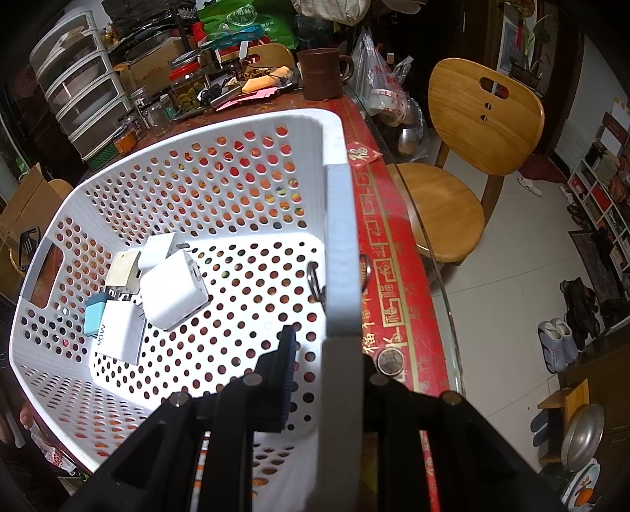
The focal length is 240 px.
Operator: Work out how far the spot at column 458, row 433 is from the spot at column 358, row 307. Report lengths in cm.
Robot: 5cm.
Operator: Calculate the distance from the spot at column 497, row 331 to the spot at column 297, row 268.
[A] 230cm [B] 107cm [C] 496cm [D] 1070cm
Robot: B
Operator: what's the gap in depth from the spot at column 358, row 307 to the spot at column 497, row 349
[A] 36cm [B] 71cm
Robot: B
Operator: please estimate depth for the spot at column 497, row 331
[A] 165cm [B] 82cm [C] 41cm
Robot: B
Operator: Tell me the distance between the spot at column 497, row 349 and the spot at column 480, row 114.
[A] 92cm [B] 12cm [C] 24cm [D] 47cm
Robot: A
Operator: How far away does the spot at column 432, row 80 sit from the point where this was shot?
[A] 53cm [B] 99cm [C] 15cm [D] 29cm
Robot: A
